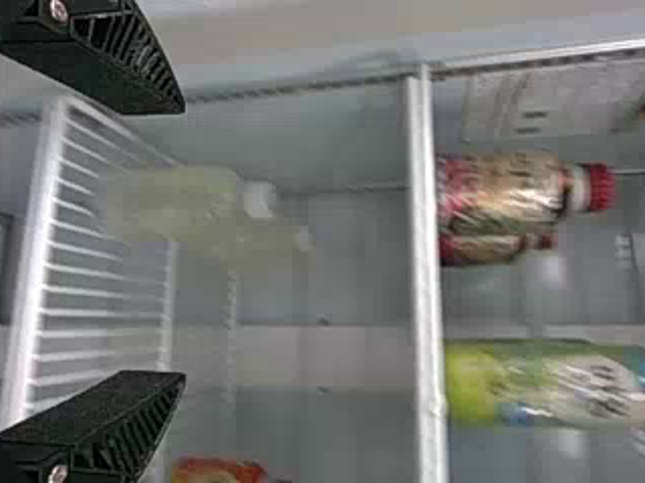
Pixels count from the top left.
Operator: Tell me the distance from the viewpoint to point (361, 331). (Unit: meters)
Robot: Depth: 0.60 m.
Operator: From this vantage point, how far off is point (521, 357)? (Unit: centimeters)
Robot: Approximately 30 cm.
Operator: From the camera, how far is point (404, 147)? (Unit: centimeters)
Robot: I'd estimate 47 cm.
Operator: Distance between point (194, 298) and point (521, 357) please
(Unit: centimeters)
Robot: I get 44 cm.
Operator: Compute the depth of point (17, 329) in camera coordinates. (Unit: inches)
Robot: Maybe 12 in.
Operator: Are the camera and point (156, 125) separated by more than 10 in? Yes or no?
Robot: Yes.
